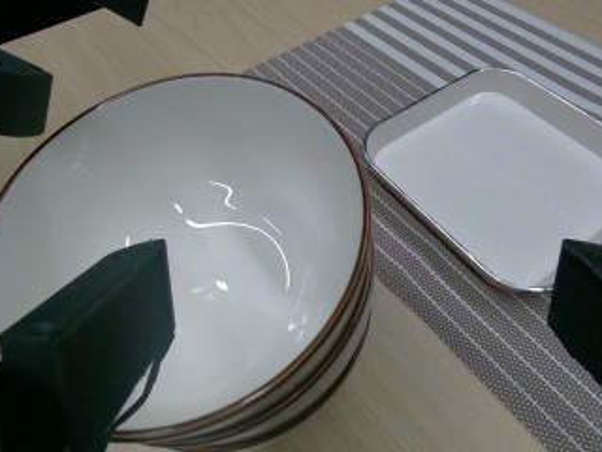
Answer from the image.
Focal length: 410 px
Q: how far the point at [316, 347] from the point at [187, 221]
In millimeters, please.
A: Approx. 95mm
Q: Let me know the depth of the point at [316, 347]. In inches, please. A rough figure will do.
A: Approx. 4in
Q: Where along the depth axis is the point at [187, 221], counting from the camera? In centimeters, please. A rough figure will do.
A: Approx. 17cm
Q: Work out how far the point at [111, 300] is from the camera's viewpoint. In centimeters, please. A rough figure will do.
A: Approx. 7cm
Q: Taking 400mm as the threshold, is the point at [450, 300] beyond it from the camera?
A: No
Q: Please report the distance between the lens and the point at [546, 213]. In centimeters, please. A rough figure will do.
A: Approx. 25cm
